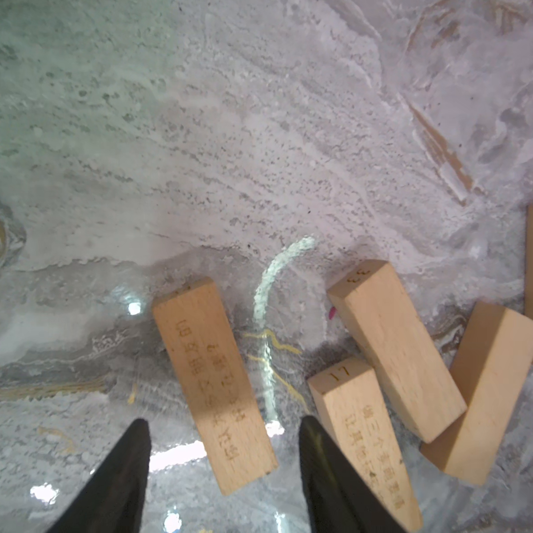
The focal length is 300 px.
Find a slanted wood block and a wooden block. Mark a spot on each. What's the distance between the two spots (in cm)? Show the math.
Slanted wood block: pixel (491, 365), depth ≈ 13.3 cm
Wooden block: pixel (369, 296), depth ≈ 12.1 cm
Gap in the image plane ≈ 6.8 cm
Depth gap = 13.3 - 12.1 = 1.2 cm
Distance = √(gap in the image plane² + depth gap²) = √(6.8² + 1.2²) = 6.9 cm
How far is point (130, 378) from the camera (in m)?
0.120
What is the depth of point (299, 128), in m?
0.126
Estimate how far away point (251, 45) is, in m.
0.120
